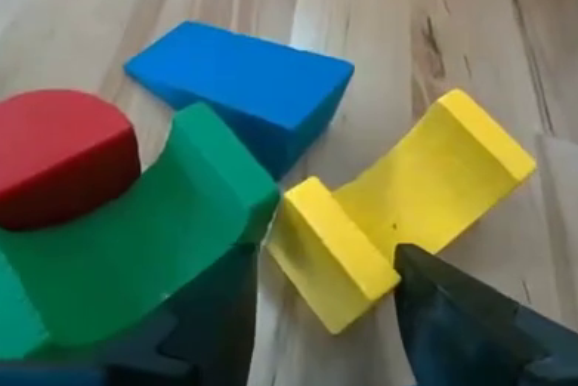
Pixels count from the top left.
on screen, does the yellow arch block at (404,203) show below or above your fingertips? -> above
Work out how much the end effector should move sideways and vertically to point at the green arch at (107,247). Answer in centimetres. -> left by 5 cm / up by 1 cm
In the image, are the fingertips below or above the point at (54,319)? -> above
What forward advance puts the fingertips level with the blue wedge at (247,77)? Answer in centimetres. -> about 4 cm
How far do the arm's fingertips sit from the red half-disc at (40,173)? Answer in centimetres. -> about 6 cm
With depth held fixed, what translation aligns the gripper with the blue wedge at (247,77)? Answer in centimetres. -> left by 2 cm / up by 4 cm
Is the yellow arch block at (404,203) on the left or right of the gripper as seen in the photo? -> right
